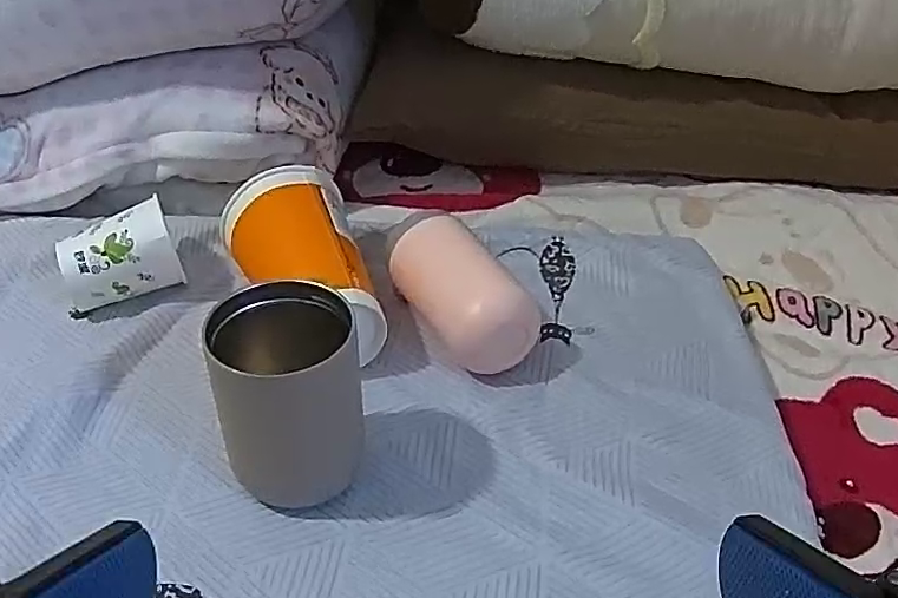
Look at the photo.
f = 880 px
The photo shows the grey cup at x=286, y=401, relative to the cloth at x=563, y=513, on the left.
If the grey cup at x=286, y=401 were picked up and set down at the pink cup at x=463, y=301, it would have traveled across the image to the right.
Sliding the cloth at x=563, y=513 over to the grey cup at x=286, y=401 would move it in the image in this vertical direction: up.
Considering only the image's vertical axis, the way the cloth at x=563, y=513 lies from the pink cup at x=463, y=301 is down.
